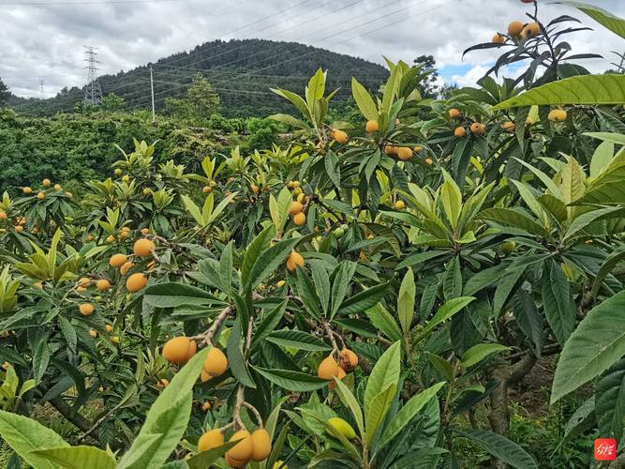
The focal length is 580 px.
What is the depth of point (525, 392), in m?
3.037
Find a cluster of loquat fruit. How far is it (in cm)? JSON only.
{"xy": [42, 191], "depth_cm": 291.3}
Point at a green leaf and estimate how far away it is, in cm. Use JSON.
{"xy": [558, 301], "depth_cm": 138.5}
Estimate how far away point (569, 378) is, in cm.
103.8
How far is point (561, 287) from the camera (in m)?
1.380
